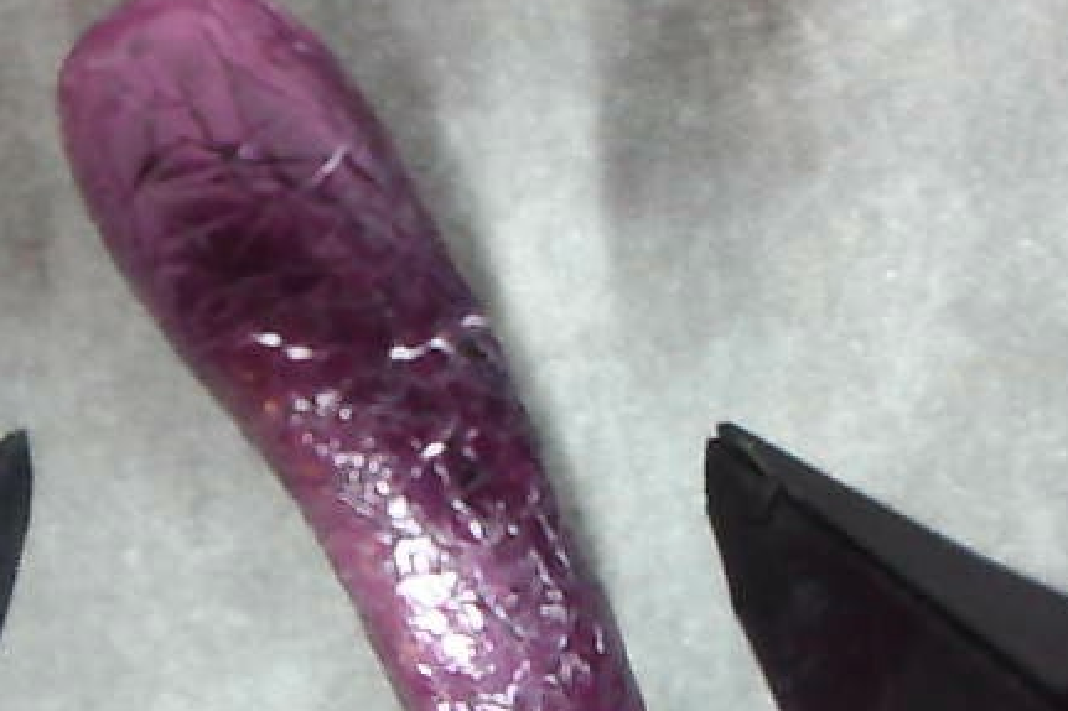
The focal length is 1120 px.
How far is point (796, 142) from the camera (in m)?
0.18
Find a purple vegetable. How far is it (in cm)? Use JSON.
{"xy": [340, 390], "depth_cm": 14.1}
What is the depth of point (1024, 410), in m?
0.20
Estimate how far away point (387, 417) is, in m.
0.14
